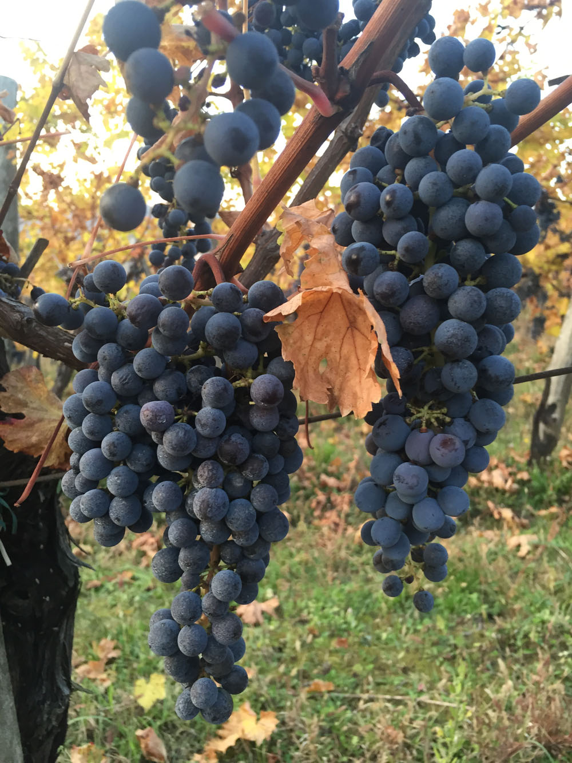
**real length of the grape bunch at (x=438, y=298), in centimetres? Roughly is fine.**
20

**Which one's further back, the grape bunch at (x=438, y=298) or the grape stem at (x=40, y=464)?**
grape stem

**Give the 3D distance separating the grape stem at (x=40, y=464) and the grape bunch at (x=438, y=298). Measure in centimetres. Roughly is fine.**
18

